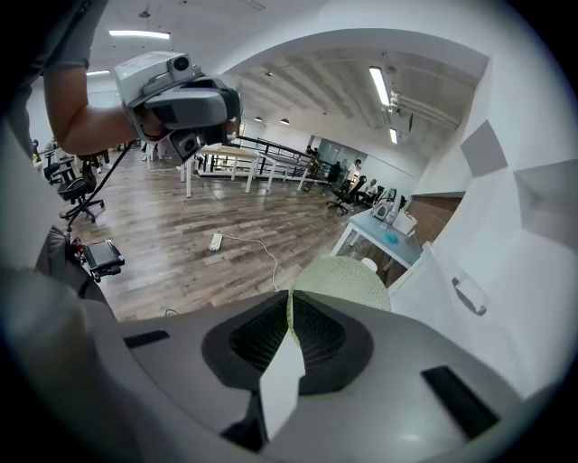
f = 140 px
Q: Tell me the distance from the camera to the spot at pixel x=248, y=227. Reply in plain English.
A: The z-distance from the camera to the spot at pixel x=248, y=227 is 1.75m.
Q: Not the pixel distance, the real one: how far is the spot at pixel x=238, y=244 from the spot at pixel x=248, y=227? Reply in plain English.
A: The real-world distance between the spot at pixel x=238, y=244 and the spot at pixel x=248, y=227 is approximately 0.35m.
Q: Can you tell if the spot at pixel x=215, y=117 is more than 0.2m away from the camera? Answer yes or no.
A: no
